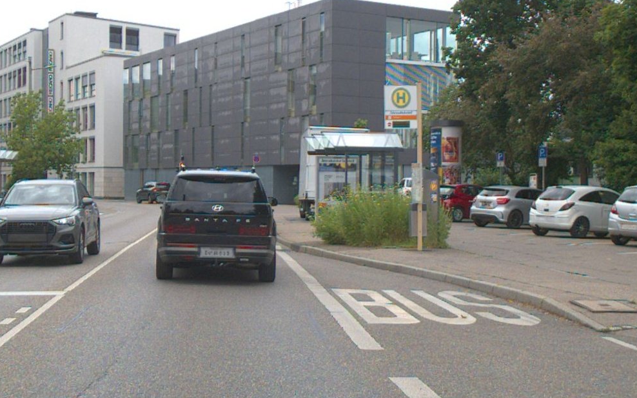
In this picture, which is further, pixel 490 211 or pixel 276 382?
pixel 490 211

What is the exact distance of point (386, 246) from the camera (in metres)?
23.9

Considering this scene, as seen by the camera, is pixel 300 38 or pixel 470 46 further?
pixel 300 38

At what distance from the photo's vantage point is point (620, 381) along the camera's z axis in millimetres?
8362

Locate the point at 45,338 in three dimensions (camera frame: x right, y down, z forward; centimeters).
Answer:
(-264, 129, 992)

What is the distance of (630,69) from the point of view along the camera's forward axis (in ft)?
101

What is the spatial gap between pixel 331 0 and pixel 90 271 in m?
53.2

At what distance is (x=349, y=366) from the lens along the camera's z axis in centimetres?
876

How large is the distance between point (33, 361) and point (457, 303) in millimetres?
6518

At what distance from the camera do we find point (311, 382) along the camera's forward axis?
314 inches

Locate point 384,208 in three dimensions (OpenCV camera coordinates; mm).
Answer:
(1554, 199, 24834)

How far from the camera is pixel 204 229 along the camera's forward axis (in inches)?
587

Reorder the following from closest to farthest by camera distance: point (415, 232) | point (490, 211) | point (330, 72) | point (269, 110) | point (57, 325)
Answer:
point (57, 325), point (415, 232), point (490, 211), point (330, 72), point (269, 110)

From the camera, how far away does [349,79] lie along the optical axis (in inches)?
2742

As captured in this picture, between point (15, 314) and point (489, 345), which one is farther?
point (15, 314)

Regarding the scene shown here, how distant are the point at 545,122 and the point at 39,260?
23963 millimetres

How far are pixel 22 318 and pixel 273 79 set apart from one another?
65.2 metres

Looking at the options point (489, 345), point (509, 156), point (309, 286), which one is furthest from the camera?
point (509, 156)

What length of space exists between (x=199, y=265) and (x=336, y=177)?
643 inches

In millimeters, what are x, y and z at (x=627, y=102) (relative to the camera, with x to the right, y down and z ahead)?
(10353, -3120, 36059)

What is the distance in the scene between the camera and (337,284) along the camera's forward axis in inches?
641

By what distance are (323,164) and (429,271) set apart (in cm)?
1401

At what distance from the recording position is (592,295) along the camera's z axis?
1361 centimetres
